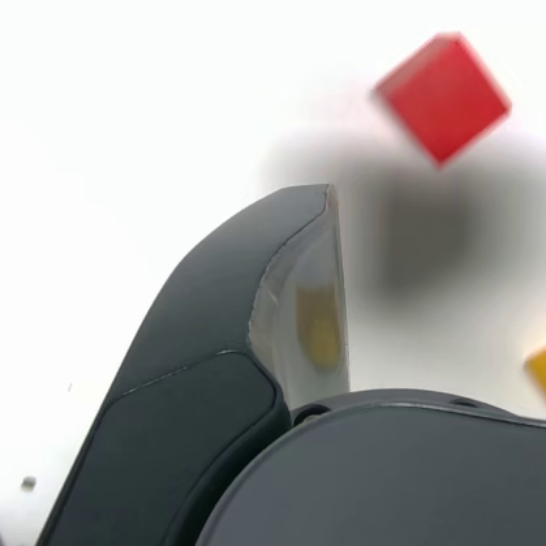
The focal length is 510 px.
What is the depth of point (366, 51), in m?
0.24
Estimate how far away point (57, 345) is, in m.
0.30
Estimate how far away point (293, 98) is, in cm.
25.0
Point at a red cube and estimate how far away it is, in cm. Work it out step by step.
Position in the image: (441, 93)
Endpoints: (413, 56), (477, 136)
Size in the image = √((477 - 413)² + (136 - 56)²) = 102 px
True size ≈ 4.7 cm
Depth = focal length · true size / size in the image = 510 · 4.7 / 102 = 23.5 cm
